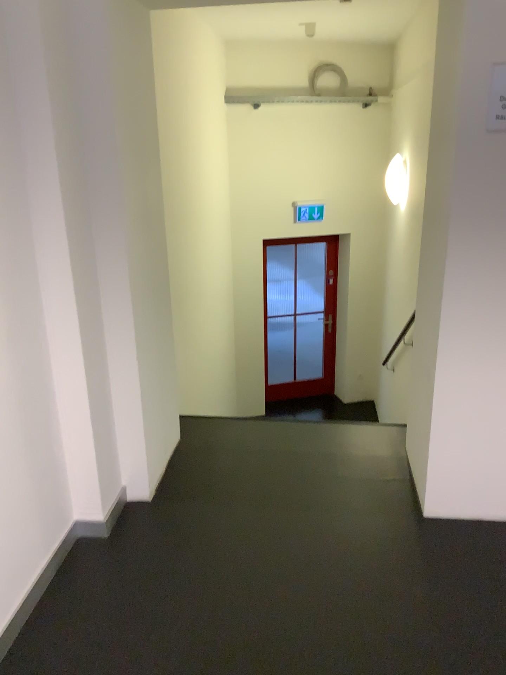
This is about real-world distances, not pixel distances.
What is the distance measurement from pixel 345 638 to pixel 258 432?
1.46m

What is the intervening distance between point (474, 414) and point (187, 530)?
128 centimetres

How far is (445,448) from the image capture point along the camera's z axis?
2.33 metres

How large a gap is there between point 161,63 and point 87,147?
6.19 feet

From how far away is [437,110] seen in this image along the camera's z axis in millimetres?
2250

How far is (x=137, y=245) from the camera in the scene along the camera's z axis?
94.4 inches

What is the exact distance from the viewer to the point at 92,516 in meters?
2.32

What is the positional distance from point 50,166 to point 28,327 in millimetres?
552

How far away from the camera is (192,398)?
418 centimetres

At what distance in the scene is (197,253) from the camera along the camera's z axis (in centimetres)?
412

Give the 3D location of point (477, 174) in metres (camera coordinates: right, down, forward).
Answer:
(0.79, -0.55, 1.97)

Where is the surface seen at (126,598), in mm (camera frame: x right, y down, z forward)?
(-452, 967, 2021)

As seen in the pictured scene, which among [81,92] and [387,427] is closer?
[81,92]

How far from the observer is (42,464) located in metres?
2.07

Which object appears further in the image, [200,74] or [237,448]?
[200,74]

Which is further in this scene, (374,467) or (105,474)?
(374,467)

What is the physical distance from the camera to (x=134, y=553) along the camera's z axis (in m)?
2.25

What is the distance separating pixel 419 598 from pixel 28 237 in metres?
1.86

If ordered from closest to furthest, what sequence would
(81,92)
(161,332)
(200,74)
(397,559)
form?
(81,92), (397,559), (161,332), (200,74)

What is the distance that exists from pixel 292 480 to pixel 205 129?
2.61m

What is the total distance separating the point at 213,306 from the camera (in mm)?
4195

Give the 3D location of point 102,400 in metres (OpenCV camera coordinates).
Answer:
(-0.63, 0.30, 2.36)

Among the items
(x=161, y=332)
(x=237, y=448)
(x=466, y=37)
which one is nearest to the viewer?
(x=466, y=37)
